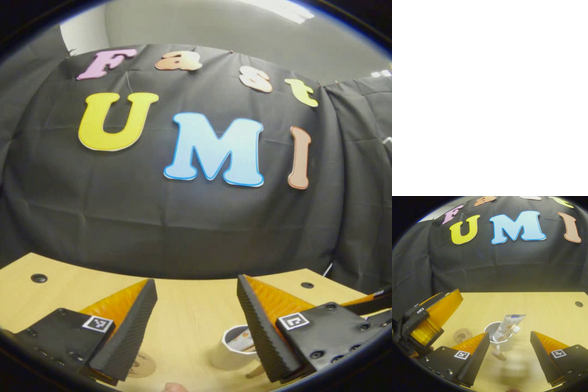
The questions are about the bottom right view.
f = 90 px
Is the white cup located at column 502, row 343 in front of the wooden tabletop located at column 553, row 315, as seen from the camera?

Yes.

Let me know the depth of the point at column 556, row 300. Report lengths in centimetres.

34.8 cm.

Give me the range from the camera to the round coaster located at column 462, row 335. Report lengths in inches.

11.9 in.

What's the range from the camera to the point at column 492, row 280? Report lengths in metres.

0.597 m.

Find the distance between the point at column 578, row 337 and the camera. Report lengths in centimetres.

14.3 cm.

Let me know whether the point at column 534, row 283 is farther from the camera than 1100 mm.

No.

